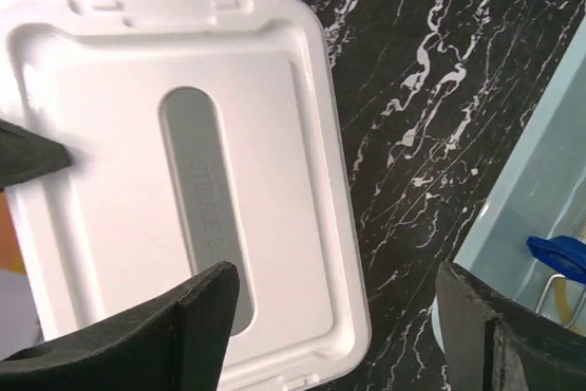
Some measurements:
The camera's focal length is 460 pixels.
If sunlight bounced off a mirror at the white lid at 175,86 and landed on the blue cap at 564,254, which way in the frame would the reflected light travel, right or left? Format: JSON Answer: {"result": "right"}
After rotating the image 180 degrees, would the white lid at 175,86 be shown lower than the blue cap at 564,254? Format: JSON Answer: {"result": "yes"}
If the wrist turned the camera away from the white lid at 175,86, would it be turning left or right? Format: JSON Answer: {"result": "right"}
Starting a slow upward pan at the bottom of the picture, which would a viewer see before the other: the white lid at 175,86 or the blue cap at 564,254? Format: JSON Answer: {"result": "the blue cap"}
If the blue cap at 564,254 were slid left in the camera's view with the gripper held still, would the two get closer? Format: JSON Answer: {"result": "yes"}
